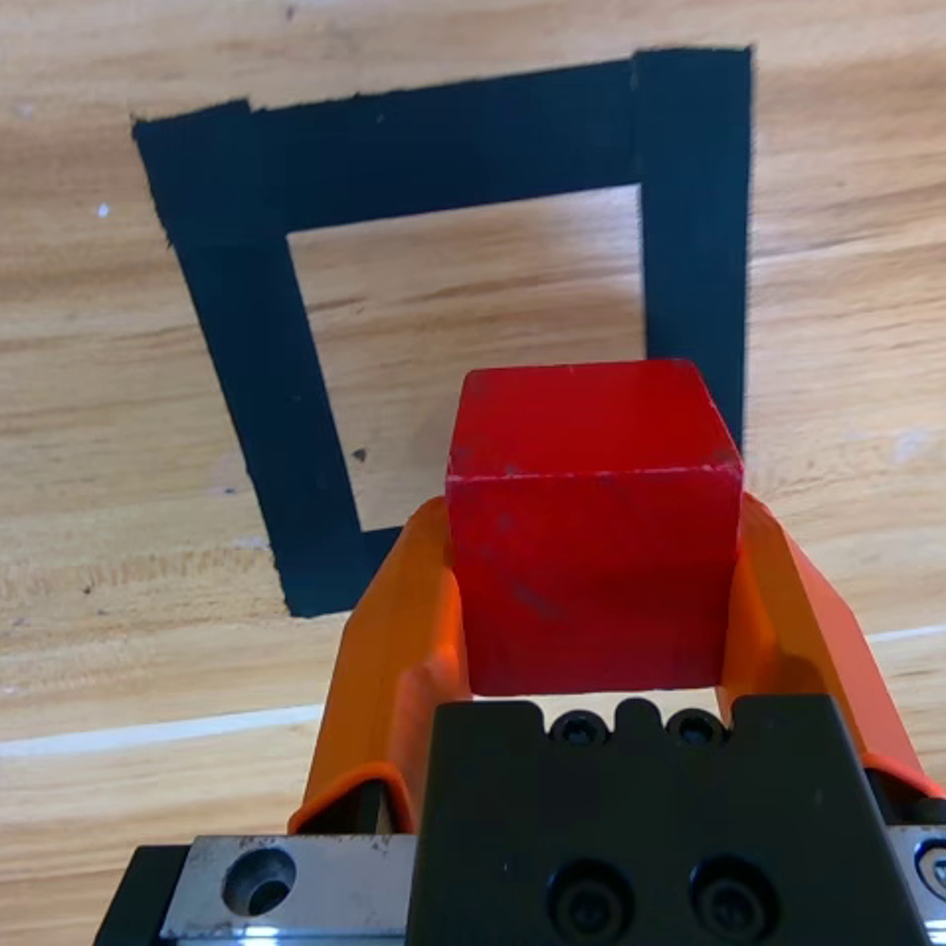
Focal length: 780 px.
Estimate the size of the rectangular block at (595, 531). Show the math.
Real size ≈ 5.2 cm
Edge pixels: (589, 365), (601, 689)
Apparent size = √((601 − 589)² + (689 − 365)²) = 324 px
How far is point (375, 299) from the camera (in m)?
0.14
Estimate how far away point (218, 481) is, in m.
0.16
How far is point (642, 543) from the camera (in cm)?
10.7
